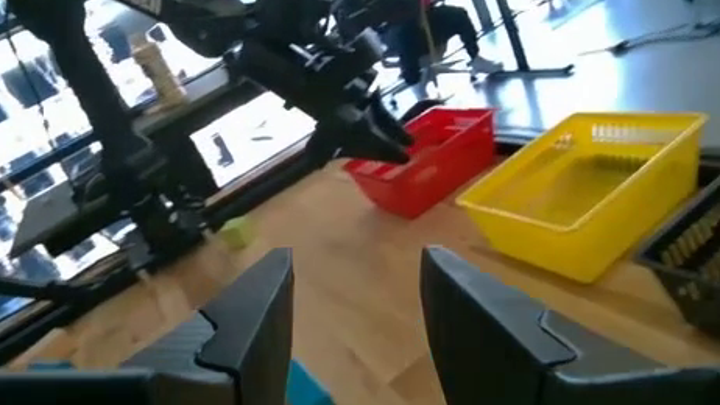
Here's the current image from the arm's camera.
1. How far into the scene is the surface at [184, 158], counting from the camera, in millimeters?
1070 mm
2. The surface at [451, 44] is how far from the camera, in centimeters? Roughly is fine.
348 cm
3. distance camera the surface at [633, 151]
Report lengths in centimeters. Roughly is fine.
44 cm
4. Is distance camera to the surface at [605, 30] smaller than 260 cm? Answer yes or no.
No
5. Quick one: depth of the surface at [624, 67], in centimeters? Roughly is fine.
276 cm
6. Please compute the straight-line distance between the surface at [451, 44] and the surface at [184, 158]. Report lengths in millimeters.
2793 mm
